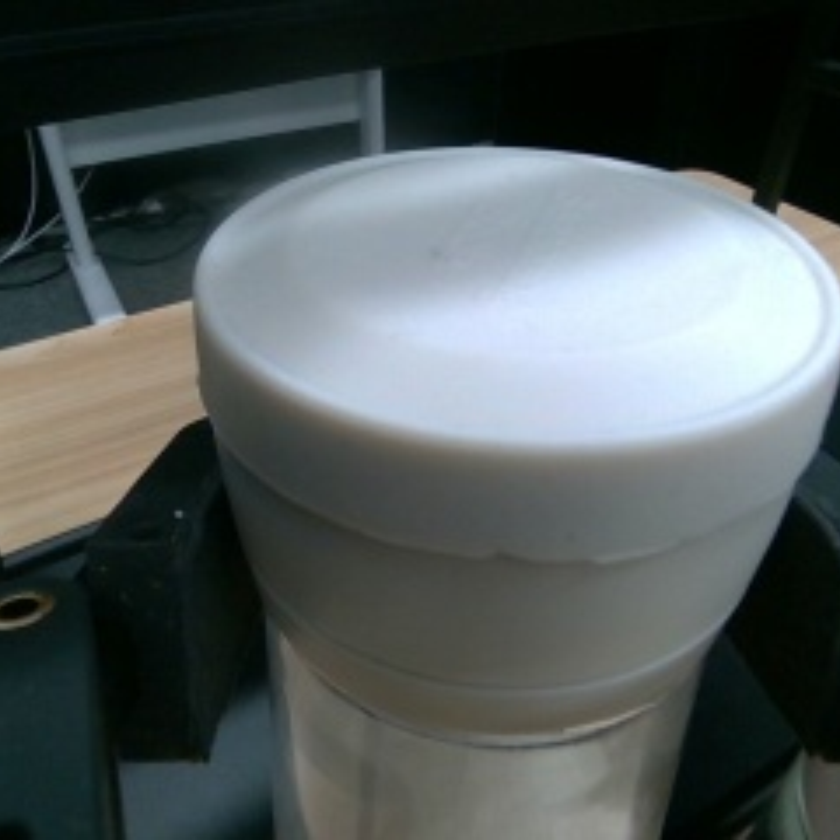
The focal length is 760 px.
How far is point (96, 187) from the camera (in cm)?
190.5
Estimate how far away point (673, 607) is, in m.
0.052
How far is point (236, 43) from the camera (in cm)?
20.7
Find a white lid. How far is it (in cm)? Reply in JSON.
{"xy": [523, 334], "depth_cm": 4.9}
